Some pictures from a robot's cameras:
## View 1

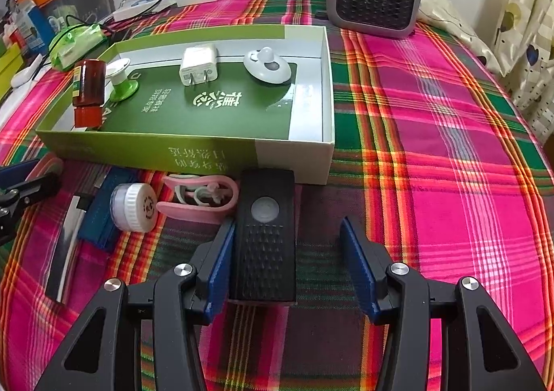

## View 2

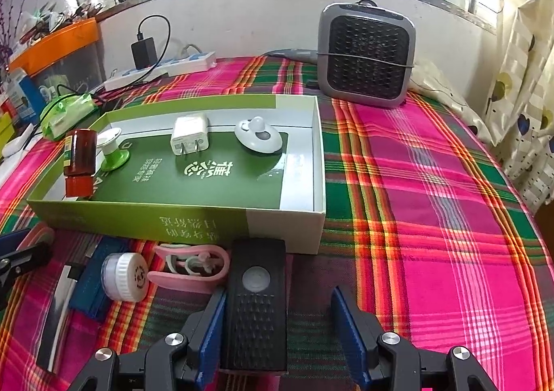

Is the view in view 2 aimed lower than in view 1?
No
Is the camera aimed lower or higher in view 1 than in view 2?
Lower
